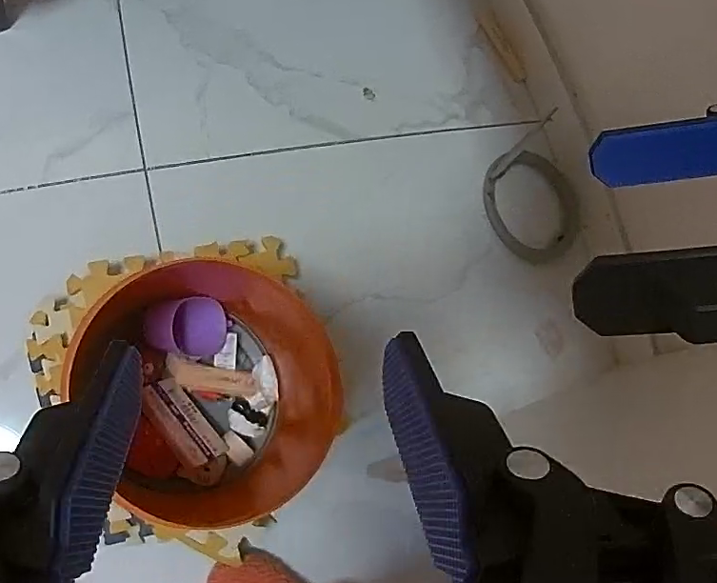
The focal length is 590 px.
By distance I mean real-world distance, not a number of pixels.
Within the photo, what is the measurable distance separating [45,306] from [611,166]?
0.721 meters

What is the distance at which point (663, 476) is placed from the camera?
507 millimetres

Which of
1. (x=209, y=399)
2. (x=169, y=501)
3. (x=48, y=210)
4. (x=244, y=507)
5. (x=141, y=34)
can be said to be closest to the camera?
(x=244, y=507)

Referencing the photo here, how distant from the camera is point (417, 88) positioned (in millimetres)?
988

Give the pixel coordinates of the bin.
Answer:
(307,372)

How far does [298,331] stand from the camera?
52.4 cm

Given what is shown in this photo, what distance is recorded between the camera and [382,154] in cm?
92.9

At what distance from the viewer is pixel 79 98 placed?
76.5 cm

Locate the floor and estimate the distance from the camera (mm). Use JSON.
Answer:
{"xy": [263, 94], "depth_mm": 875}

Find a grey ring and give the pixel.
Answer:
(530, 205)

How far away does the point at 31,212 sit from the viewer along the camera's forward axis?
710mm

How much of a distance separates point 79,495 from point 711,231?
3.226 ft

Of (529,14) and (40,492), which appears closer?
(40,492)

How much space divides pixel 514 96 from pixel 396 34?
263 mm

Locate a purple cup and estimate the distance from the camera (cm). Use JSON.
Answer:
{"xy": [188, 324], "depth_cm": 64.5}

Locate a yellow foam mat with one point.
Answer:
(252, 254)

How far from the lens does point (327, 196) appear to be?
0.878 metres

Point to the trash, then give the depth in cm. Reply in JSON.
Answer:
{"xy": [201, 382], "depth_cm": 63.6}

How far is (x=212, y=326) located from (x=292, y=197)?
27.9 centimetres

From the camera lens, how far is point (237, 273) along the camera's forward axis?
47.0 cm

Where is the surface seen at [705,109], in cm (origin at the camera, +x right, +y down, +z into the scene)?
(55.8, -25.8, 77.3)

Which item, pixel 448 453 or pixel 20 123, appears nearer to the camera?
pixel 448 453

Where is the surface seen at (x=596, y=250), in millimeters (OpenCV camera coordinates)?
(453, -66, 1045)
